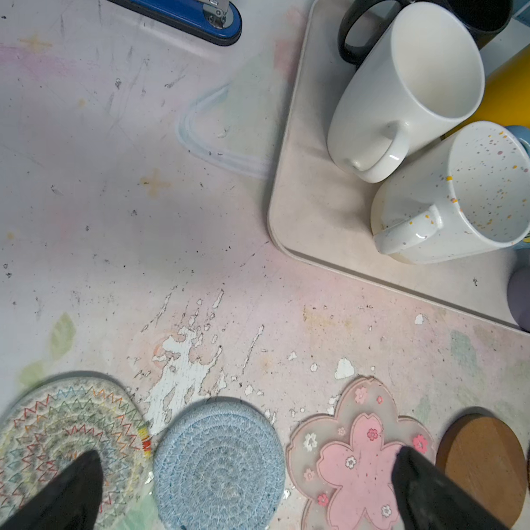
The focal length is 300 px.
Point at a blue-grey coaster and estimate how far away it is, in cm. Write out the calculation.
Location: (220, 453)
Endpoints: (154, 465), (284, 465)
Span in pixels = 284 - 154 = 130 px
True span: about 10.6 cm
Depth = focal length * true span / span in pixels = 300 * 10.6 / 130 = 24.5 cm
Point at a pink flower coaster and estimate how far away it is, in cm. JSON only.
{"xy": [344, 448], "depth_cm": 27.4}
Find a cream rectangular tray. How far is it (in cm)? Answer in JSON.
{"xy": [317, 221], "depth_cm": 28.8}
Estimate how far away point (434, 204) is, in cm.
22.1
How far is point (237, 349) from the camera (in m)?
0.258
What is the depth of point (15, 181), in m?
0.224
